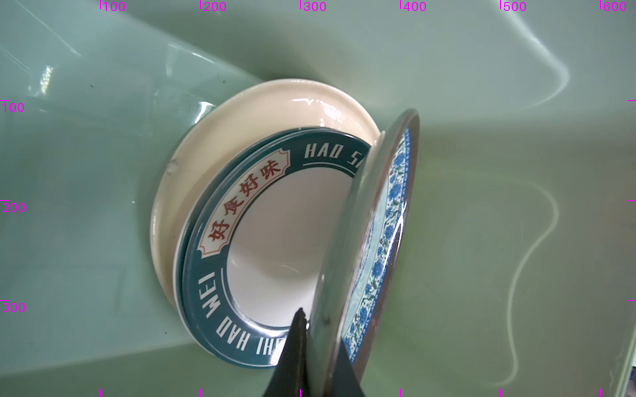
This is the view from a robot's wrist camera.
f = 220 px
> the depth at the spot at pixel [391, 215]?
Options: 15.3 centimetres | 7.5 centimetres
15.3 centimetres
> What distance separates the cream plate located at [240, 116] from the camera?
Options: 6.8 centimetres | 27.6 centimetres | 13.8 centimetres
13.8 centimetres
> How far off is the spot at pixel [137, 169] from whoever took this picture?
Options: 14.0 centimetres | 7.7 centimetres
14.0 centimetres
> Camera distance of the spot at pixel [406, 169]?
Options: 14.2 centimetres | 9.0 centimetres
14.2 centimetres
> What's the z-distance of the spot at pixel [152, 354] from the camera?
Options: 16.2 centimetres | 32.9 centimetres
16.2 centimetres
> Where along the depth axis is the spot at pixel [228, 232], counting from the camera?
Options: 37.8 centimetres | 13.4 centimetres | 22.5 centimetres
13.4 centimetres
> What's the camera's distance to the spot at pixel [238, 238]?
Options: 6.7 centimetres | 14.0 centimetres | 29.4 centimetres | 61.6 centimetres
14.0 centimetres
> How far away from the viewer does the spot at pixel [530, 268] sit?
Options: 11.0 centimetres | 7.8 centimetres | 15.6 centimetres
15.6 centimetres
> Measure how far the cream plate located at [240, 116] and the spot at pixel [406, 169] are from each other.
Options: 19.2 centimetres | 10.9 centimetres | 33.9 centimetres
10.9 centimetres
